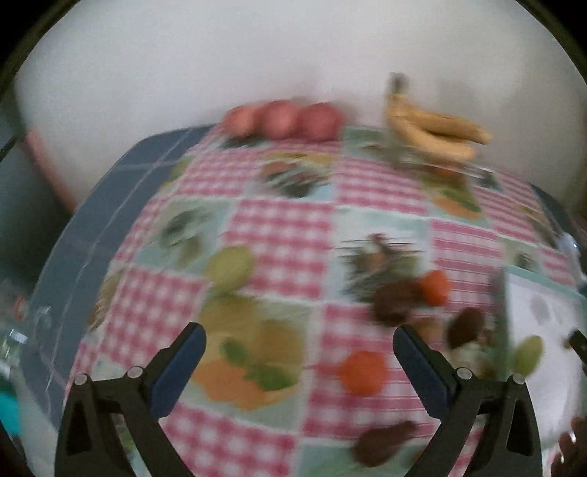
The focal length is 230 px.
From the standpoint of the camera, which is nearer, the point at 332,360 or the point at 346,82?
the point at 332,360

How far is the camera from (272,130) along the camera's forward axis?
13.80 inches

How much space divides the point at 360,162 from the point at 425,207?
4.91 inches

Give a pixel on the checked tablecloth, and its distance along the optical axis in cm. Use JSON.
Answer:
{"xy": [279, 235], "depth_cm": 24.9}

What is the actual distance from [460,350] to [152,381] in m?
0.243

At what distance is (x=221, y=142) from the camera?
38.4 centimetres

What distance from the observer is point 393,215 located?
0.254 meters

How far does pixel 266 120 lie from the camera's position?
34.1 cm

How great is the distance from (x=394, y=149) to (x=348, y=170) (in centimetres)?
8.4

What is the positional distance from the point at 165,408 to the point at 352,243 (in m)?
0.221

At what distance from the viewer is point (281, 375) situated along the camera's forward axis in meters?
0.171

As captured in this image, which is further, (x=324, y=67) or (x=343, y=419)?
(x=324, y=67)

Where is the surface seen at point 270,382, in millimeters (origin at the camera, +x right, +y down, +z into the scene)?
(-23, 104, 168)

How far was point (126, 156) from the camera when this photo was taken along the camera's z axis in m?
0.430

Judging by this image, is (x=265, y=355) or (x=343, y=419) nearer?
(x=343, y=419)

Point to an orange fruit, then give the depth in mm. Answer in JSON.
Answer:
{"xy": [362, 372], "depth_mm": 143}

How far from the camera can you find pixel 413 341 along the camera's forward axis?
3.33 inches

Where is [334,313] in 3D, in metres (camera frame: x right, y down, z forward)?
(0.034, 0.051, 0.199)

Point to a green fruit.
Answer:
[527,354]

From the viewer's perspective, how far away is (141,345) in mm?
183
